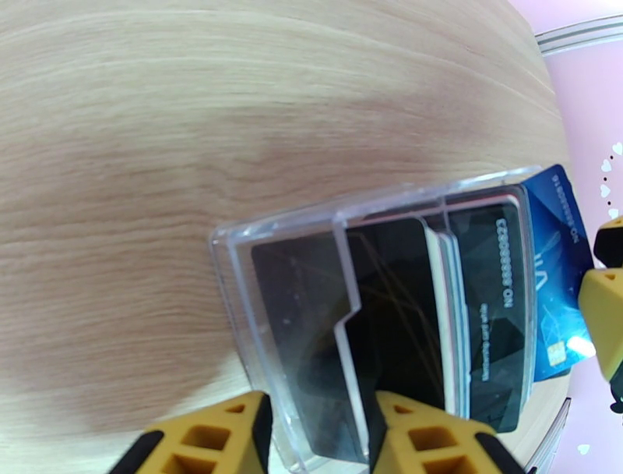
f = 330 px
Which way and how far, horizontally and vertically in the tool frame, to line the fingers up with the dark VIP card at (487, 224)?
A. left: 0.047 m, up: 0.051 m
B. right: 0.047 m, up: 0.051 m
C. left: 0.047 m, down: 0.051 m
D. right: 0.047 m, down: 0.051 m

B

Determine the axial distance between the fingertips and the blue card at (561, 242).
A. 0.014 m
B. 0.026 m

B

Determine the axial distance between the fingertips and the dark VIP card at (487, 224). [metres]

0.018 m

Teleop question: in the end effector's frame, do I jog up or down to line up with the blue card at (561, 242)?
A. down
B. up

B

